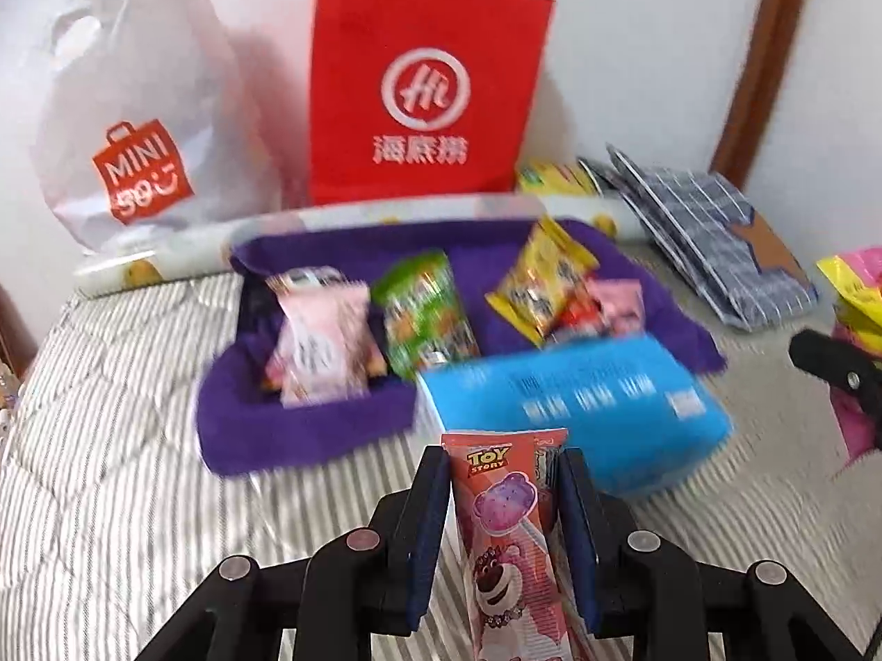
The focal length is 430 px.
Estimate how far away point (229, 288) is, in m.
0.320
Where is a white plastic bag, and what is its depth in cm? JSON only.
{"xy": [191, 158], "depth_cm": 26.9}
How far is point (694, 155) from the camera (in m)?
0.664
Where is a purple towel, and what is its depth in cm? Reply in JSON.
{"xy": [245, 431], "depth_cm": 18.9}
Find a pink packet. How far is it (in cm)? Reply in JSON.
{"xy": [620, 296], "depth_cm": 34.6}
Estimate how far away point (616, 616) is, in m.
0.063
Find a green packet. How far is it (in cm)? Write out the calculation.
Position in the image: (415, 294)
Endpoints: (385, 326), (460, 301)
Size in the image = sqrt((460 - 385)^2 + (326 - 301)^2) = 79 px
Physical size: about 4.8 cm
Distance from the camera = focal length * physical size / size in the image = 430 * 4.8 / 79 = 26.1 cm
